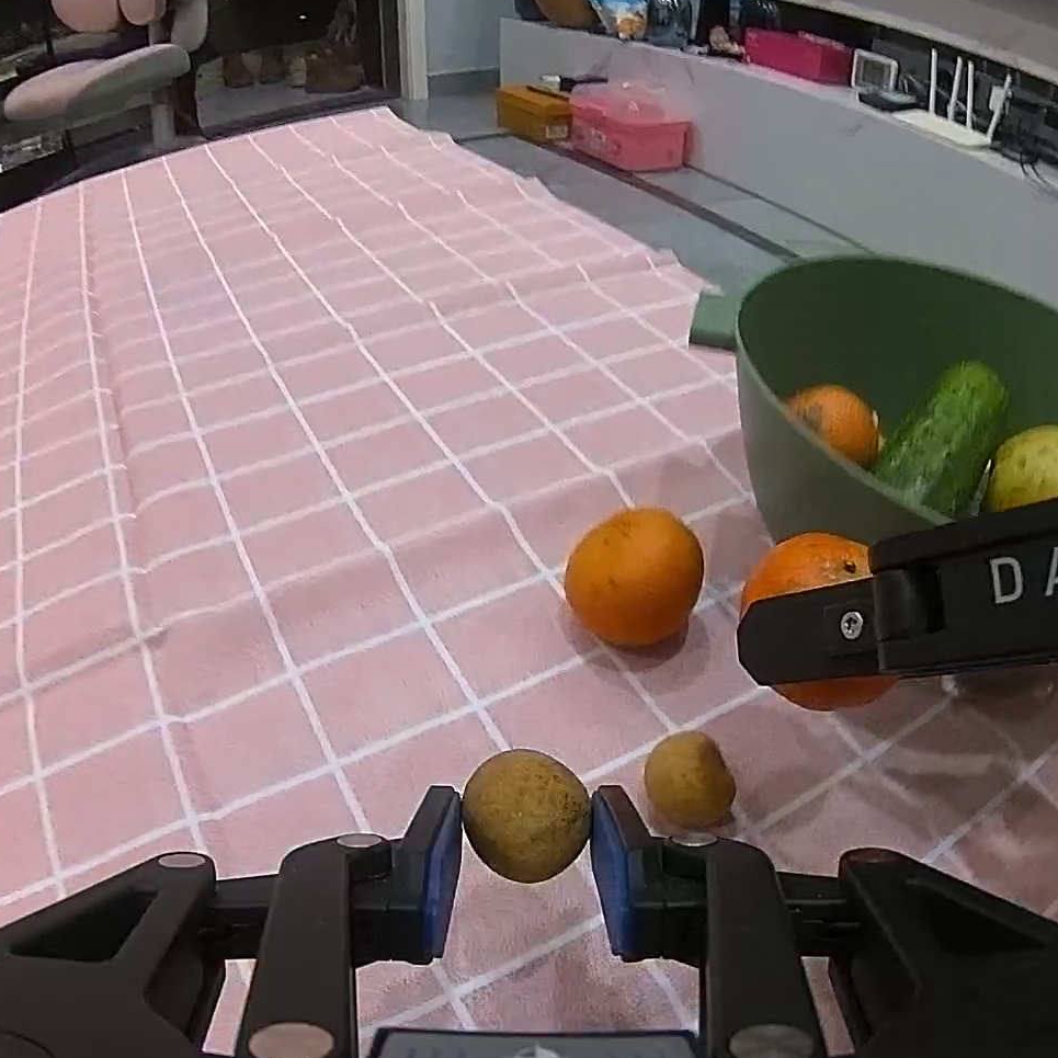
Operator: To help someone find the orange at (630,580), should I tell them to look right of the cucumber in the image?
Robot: no
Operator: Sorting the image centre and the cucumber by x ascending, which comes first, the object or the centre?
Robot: the centre
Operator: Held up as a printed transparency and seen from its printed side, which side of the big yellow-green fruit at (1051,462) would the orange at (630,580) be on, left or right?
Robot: left
